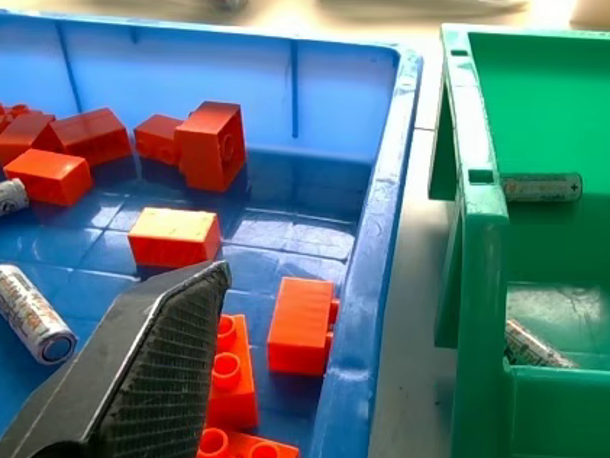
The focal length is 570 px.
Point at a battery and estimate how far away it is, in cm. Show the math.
Position in the image: (49, 341)
Opposite edges: (12, 326), (46, 300)
Size in the image = sqrt((46 - 12)^2 + (326 - 300)^2) = 43 px
Physical size ≈ 1.6 cm
Distance = focal length * physical size / size in the image = 570 * 1.6 / 43 = 21.2 cm
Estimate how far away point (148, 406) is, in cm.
6.7
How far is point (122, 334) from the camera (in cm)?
6.9
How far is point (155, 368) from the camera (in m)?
0.07
